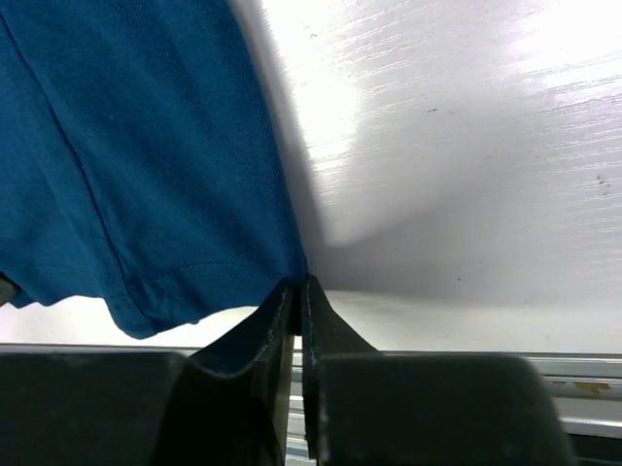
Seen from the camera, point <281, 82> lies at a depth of 108 mm.
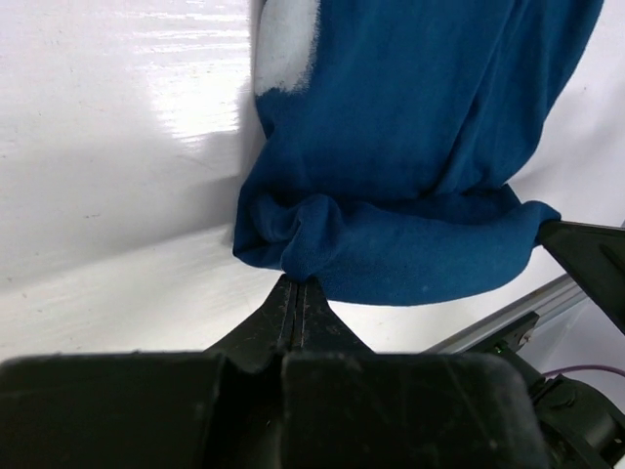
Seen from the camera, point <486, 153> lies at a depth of 231 mm.
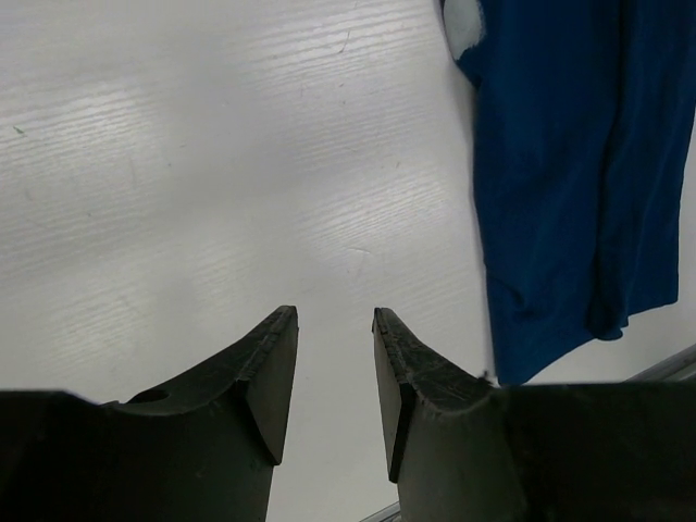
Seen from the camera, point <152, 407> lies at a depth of 63 mm.
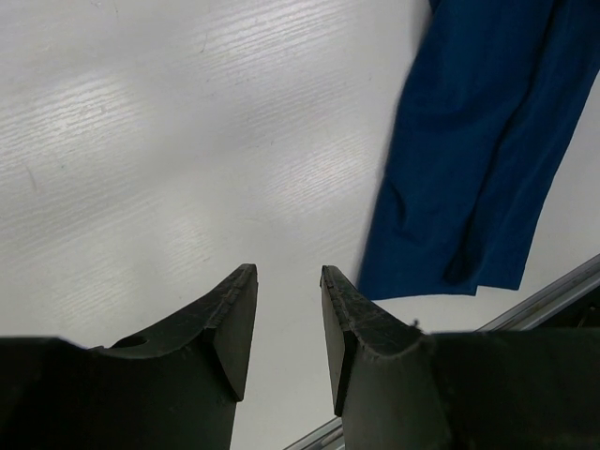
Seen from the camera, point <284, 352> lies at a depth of 316 mm.
